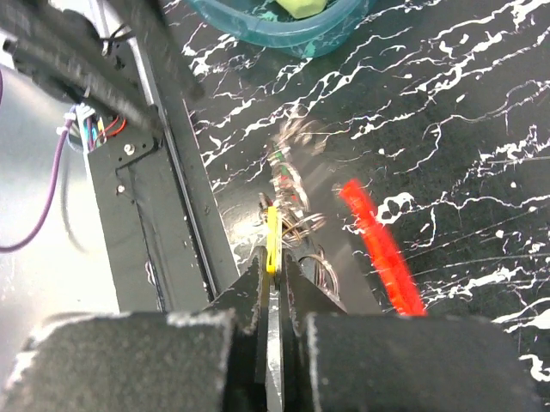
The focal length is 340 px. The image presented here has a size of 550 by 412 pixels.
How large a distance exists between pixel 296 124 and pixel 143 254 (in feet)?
0.807

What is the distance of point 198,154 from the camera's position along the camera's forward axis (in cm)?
43.2

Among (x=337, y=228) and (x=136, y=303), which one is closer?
(x=337, y=228)

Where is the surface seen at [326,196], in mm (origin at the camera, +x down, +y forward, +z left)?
(-14, 366, -53)

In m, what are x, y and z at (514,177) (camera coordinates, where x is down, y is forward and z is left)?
(-0.031, 0.316, -0.224)

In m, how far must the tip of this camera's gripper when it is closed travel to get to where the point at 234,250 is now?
0.244

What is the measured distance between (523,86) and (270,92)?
10.56 inches

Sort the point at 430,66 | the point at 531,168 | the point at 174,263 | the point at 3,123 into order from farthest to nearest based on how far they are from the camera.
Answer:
1. the point at 3,123
2. the point at 174,263
3. the point at 430,66
4. the point at 531,168

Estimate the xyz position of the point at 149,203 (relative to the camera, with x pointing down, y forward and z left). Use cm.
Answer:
(-0.7, 43.1, 16.6)

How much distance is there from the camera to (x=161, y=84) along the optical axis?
1.559 ft

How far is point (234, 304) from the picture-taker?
0.086m

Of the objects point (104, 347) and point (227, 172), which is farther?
point (227, 172)

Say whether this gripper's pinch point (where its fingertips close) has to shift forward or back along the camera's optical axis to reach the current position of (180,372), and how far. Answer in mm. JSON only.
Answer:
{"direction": "back", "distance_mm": 113}

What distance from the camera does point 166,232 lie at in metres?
0.416

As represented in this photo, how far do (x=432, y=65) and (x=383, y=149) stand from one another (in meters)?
0.107

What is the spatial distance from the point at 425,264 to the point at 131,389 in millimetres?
334

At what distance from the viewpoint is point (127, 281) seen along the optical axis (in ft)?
1.366

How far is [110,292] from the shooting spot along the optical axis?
0.423 metres

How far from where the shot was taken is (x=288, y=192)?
1.236 ft

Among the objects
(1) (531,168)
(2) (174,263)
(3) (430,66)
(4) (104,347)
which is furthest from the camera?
(2) (174,263)

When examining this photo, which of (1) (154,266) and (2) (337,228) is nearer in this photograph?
(2) (337,228)

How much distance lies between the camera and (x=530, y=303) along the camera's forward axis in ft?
0.958

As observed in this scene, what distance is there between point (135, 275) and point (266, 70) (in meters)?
0.304

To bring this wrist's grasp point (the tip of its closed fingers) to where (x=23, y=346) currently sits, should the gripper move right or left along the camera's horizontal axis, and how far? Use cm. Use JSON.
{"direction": "left", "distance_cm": 2.3}

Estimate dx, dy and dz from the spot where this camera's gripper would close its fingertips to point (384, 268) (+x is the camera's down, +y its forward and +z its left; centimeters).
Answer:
(3.9, 18.5, -10.7)

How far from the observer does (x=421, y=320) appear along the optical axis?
3.4 cm

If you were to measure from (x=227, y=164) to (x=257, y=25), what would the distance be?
0.157m
